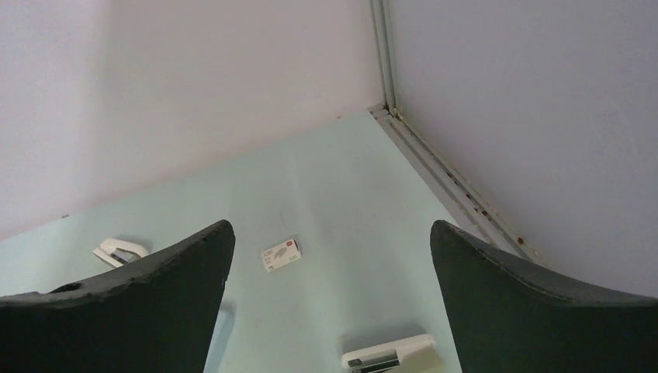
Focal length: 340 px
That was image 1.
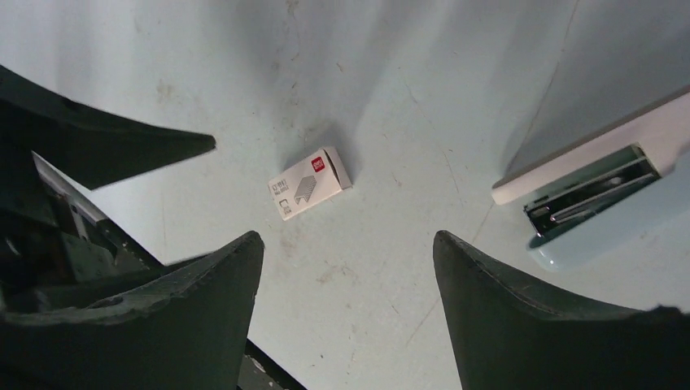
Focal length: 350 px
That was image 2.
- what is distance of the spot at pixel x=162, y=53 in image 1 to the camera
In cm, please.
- 61.9 centimetres
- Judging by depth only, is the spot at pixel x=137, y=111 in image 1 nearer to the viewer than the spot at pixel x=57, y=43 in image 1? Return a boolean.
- false
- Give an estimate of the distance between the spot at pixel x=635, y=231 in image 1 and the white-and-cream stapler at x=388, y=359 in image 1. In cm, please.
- 26.5 centimetres
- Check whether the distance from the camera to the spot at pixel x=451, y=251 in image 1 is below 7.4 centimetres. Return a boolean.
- false
